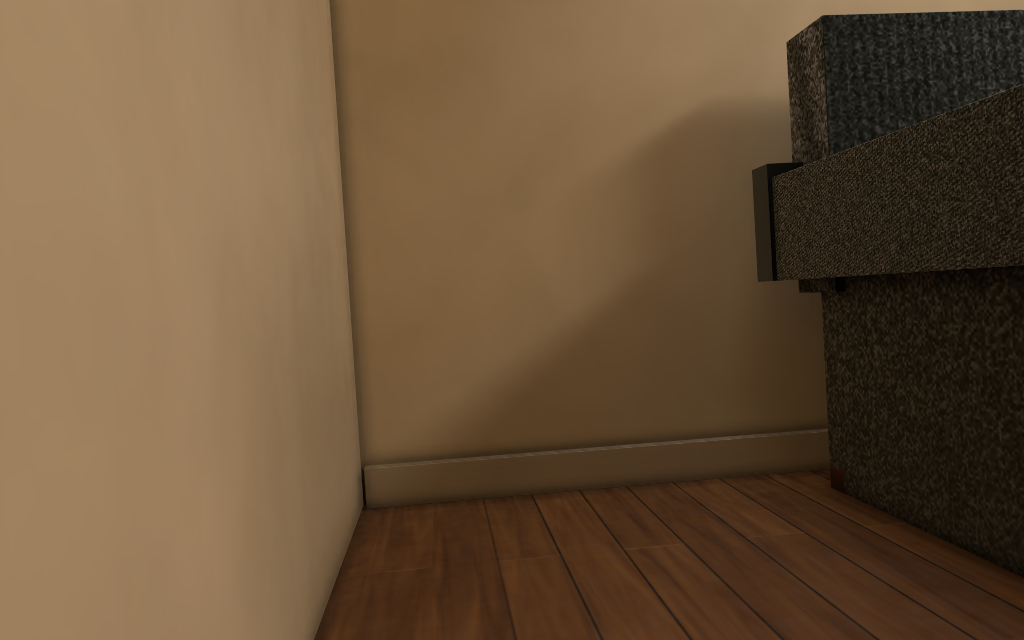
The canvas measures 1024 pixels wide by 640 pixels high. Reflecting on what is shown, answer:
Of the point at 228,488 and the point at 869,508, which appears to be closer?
the point at 228,488

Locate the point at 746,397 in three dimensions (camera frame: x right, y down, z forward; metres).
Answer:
(0.557, 0.184, 1.824)

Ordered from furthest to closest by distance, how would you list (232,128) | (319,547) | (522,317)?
(522,317), (319,547), (232,128)

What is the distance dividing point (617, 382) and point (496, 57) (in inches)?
31.37

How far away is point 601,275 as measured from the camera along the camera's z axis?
1.78 meters

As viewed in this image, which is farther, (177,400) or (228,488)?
(228,488)

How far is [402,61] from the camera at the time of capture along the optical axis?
1729 millimetres

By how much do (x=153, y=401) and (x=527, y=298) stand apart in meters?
1.28

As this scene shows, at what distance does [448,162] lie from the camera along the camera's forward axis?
1.74 m

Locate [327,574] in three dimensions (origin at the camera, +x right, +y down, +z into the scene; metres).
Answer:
(-0.286, 0.395, 1.192)

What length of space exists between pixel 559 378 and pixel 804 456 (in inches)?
23.80

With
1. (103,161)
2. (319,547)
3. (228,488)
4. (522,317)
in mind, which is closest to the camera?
(103,161)

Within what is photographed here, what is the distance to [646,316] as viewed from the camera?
5.893 feet

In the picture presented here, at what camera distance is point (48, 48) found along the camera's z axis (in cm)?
40.9

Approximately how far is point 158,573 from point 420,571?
32.20 inches

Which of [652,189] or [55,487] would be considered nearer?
[55,487]

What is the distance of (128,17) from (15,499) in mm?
338

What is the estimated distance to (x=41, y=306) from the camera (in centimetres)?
38.4

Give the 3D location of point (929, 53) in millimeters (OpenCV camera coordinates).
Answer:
(839, -536, 1543)

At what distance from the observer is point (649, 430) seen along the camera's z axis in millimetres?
1803

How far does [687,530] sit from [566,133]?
912 mm

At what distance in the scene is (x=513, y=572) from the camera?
49.44 inches

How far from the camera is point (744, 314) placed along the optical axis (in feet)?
5.97
